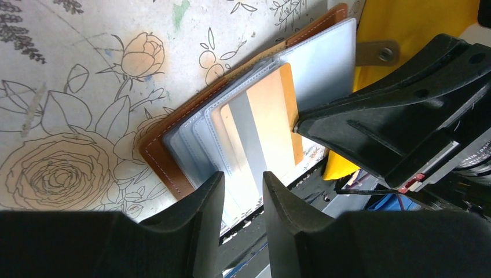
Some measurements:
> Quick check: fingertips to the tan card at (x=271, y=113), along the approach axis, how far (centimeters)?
3.1 cm
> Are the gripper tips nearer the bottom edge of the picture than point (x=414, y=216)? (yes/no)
no
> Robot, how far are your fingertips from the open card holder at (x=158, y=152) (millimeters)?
52 mm
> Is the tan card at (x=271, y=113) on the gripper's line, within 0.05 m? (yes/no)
yes
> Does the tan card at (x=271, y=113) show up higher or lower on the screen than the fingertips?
higher
